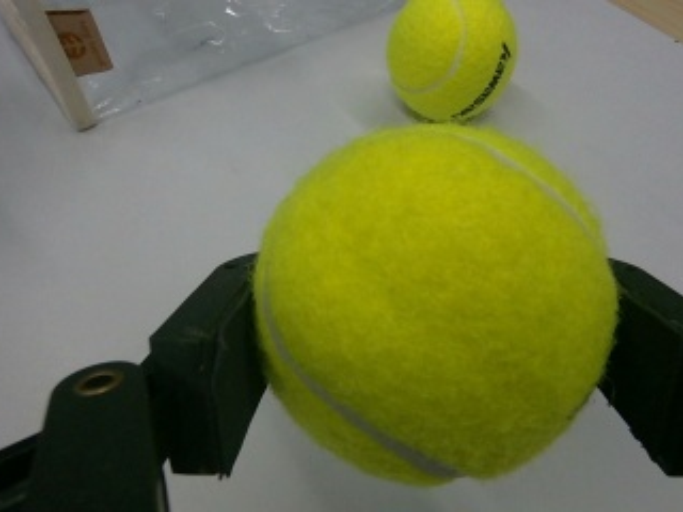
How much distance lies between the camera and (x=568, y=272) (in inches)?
2.54

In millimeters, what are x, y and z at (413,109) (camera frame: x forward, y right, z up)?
(262, 41, 84)

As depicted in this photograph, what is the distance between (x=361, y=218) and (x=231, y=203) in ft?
0.56

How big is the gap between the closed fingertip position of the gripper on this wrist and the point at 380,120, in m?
0.17

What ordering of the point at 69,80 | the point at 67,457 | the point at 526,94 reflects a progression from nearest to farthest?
the point at 67,457 → the point at 69,80 → the point at 526,94

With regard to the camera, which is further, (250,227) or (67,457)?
(250,227)

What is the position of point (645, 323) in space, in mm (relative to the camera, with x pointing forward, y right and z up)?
(72, 51, -11)

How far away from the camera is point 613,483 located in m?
0.16

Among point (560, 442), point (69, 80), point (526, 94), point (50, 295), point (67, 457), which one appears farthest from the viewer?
point (526, 94)

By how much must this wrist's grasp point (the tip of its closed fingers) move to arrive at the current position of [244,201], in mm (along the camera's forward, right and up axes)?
(119, -66, 33)

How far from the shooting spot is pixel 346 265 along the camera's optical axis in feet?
0.22

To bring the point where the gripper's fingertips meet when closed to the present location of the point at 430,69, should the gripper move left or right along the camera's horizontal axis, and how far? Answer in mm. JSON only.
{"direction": "right", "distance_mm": 22}

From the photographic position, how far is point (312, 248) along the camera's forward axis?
0.07 m

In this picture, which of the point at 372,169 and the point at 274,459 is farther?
the point at 274,459

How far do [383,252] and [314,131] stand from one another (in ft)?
0.66

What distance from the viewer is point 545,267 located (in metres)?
0.06

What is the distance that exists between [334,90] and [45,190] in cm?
15.7

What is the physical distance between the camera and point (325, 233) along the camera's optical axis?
0.07 meters

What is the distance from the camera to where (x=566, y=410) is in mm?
67

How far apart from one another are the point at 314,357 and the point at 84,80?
283 mm

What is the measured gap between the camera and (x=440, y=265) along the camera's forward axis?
0.06m

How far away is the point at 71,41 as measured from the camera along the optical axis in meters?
0.23

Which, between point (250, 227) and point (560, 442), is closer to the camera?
point (560, 442)

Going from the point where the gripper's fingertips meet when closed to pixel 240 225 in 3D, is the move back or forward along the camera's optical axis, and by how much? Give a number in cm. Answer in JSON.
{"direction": "forward", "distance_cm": 11.2}

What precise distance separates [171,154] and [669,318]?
0.24 metres

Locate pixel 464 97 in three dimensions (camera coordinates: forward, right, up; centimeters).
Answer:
(21.9, 6.0, 7.7)

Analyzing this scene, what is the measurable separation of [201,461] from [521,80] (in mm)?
279
